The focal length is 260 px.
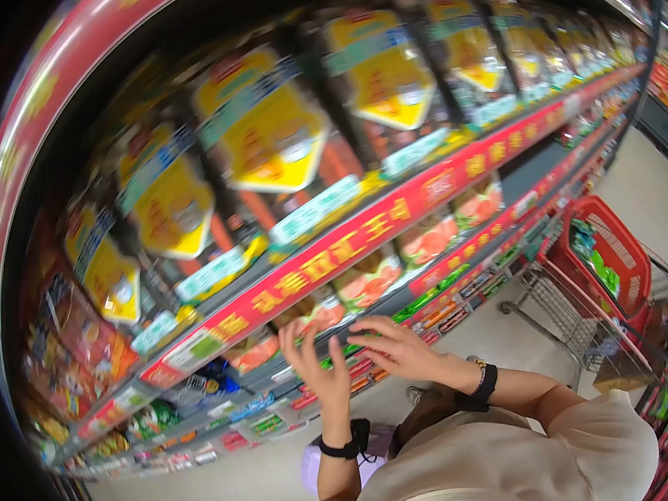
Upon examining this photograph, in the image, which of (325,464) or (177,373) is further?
(325,464)

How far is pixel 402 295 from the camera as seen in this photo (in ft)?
1.43

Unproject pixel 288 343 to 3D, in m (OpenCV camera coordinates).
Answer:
(-0.072, 0.141, 0.375)

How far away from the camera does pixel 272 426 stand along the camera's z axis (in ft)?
2.65

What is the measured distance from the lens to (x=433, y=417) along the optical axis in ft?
1.33

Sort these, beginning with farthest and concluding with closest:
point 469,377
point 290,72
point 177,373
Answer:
point 469,377 → point 177,373 → point 290,72

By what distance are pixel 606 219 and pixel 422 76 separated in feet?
3.15

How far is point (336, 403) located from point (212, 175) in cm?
34.7

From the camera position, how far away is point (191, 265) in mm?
214

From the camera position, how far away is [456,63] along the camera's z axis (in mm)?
189

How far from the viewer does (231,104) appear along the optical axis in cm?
16.5

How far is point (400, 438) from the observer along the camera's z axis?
0.42 meters

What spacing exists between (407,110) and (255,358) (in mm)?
434

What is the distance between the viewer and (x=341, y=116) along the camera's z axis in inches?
7.76

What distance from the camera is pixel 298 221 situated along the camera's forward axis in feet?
0.70

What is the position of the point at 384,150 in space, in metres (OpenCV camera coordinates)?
(0.042, -0.088, 0.212)

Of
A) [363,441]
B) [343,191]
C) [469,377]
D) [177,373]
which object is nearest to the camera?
[343,191]

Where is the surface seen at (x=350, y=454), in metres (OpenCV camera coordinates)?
(0.014, 0.337, 0.331)

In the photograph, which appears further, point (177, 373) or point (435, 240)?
point (435, 240)

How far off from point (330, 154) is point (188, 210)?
0.426ft

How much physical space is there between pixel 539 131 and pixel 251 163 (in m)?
0.36

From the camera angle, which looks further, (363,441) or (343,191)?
(363,441)

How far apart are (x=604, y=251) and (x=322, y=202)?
3.611 ft
